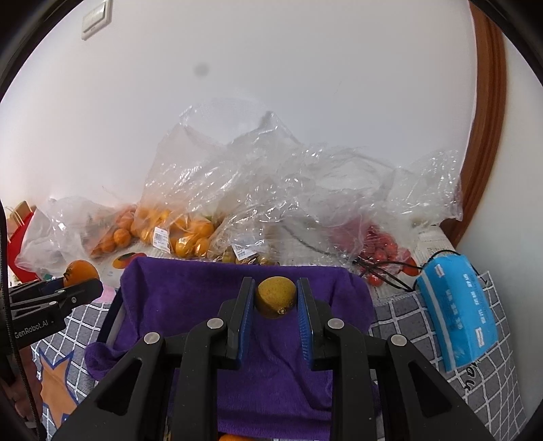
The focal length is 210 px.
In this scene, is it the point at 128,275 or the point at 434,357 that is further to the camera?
the point at 128,275

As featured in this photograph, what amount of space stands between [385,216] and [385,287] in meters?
0.123

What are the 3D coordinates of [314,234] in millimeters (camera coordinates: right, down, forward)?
(49, 4, 266)

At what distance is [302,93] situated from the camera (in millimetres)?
277

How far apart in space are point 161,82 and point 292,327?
0.430m

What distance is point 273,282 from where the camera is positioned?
0.110 m

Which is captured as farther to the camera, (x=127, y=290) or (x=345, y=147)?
(x=345, y=147)

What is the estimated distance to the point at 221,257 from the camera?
309 mm

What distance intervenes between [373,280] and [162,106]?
0.449 metres

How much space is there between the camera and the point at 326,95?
0.276 m

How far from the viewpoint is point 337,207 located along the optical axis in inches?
8.77

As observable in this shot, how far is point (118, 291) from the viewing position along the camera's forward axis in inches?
9.37

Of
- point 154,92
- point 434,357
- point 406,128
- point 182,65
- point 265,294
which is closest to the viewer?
point 265,294

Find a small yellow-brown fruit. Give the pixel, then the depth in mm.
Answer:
(276, 296), 104 mm

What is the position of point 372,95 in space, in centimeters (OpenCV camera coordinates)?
(16.1, -22.6, 26.6)

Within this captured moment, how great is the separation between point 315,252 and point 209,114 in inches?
11.04

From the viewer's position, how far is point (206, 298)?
0.272m

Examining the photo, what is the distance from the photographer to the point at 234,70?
0.251 m

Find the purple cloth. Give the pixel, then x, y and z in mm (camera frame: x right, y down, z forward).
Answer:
(190,288), at (-124, 84, 279)
